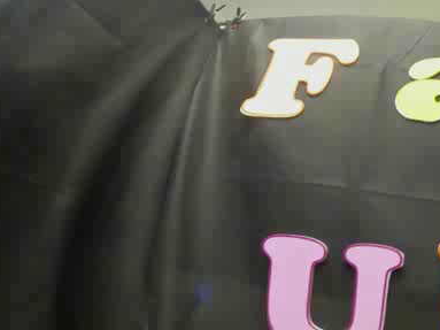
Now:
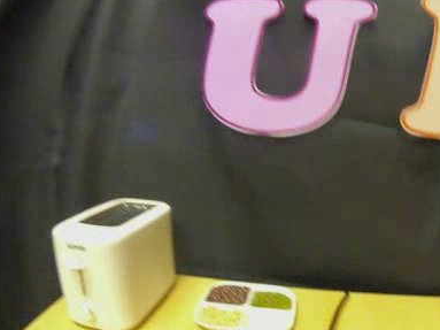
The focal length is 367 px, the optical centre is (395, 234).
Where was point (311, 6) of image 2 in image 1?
[350, 253]
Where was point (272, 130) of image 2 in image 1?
out of view
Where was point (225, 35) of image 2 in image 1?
[281, 271]
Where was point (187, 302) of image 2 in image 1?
out of view
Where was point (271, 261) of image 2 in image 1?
out of view
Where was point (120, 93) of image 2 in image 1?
[192, 303]
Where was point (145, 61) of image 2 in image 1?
[213, 281]
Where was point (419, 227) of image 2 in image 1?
out of view
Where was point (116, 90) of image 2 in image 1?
[189, 299]
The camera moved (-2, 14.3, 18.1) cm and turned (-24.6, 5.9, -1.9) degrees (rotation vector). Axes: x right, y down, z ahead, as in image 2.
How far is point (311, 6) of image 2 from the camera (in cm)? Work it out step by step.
In image 1: (350, 253)
Lens distortion: too large to triangulate
Estimated depth: about 46.0 cm
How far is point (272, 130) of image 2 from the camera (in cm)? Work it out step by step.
In image 1: out of view, so can't triangulate
Estimated depth: about 54.0 cm
